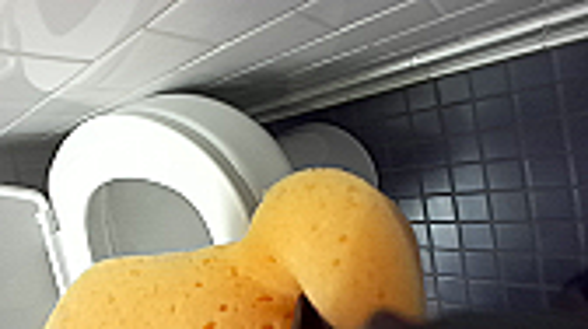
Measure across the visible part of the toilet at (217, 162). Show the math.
Actual span ≈ 50.8 cm
Edge pixels: (54, 203), (342, 131)
Span in pixels = √((342 − 54)² + (203 − 131)²) = 297 px
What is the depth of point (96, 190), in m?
0.445
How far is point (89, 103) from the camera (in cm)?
41.6
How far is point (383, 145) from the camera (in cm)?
61.3
